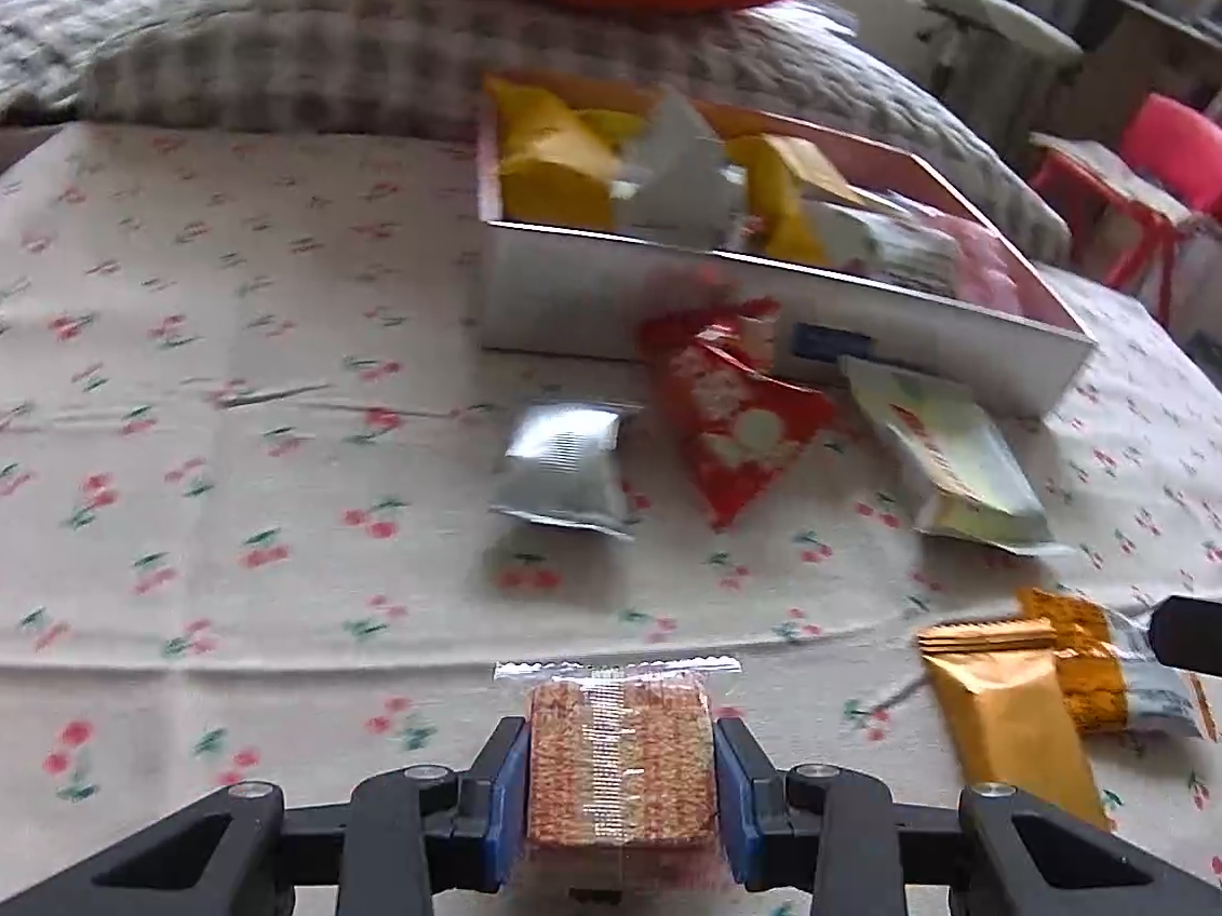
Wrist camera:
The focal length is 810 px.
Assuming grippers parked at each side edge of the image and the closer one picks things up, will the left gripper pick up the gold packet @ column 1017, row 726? no
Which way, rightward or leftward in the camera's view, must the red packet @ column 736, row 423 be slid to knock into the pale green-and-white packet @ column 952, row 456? rightward
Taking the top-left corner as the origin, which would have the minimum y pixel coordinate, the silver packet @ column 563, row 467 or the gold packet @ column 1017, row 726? the silver packet
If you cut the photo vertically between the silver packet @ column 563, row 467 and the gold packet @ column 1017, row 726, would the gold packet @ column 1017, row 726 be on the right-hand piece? yes
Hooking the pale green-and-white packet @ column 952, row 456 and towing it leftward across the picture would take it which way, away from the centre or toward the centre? toward the centre
